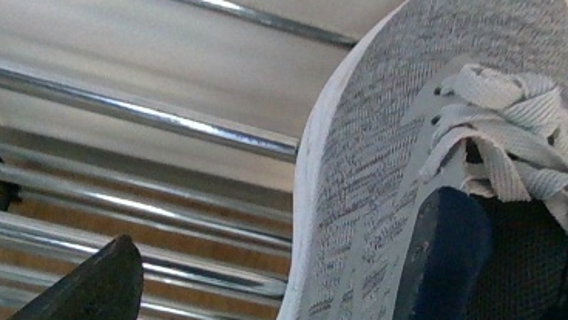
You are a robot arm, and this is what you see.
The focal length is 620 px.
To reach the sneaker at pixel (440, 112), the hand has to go right.
